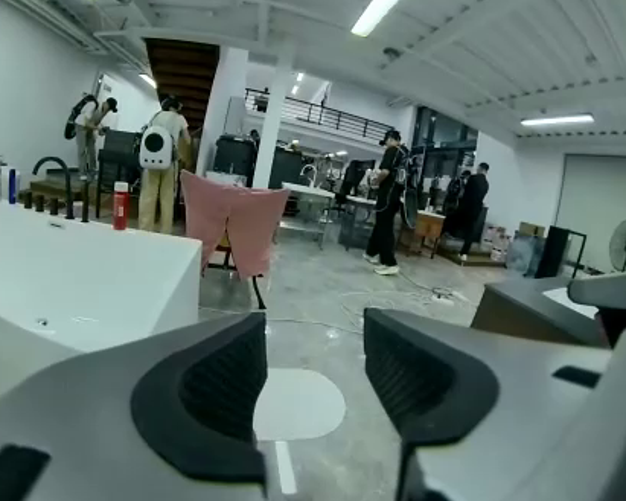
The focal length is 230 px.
- Depth of the bath mat at pixel column 296, row 407 from the viewer? Reply in plain English.
- Depth: 0.93 metres.
- Give an estimate of the distance between the spot at column 160, row 277 and the bath mat at pixel column 296, row 407. Reply in plain English.
- Somewhere around 0.76 metres.
- distance the spot at column 357, row 31 and the spot at column 287, row 177
Reply in plain English.
- I'd say 2.15 metres.
- What's the distance to the spot at column 227, row 99 from the camera position? Reply in plain English.
- Close to 3.22 metres.
- Which is more close to camera, the spot at column 162, row 195 or the spot at column 357, row 31? Reply in plain English.
- The spot at column 357, row 31 is in front.
- Which sits further from the lens, the spot at column 122, row 166 or the spot at column 160, row 277? Reply in plain English.
- That would be the spot at column 122, row 166.
- Between the spot at column 335, row 352 and the spot at column 122, row 166, what's the distance? Reply in plain English.
- The distance is about 3.28 metres.
- Give me the range from the camera to the spot at column 335, row 352. Reply in plain English.
- Depth: 1.32 metres.
